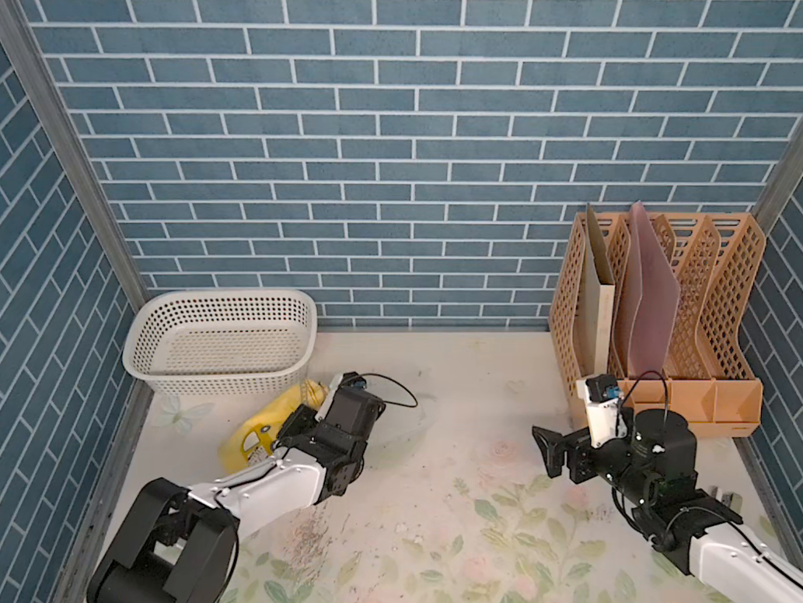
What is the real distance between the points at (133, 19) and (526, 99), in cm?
58.3
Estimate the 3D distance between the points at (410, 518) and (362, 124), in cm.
64.9
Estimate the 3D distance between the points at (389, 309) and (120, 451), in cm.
60.1
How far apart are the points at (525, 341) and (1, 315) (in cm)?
91.8
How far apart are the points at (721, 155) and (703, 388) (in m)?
0.403
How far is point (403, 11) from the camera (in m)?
0.797
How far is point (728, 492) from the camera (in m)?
0.982
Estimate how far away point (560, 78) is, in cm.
87.3
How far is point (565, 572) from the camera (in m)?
0.900
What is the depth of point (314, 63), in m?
0.850
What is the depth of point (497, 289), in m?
1.189
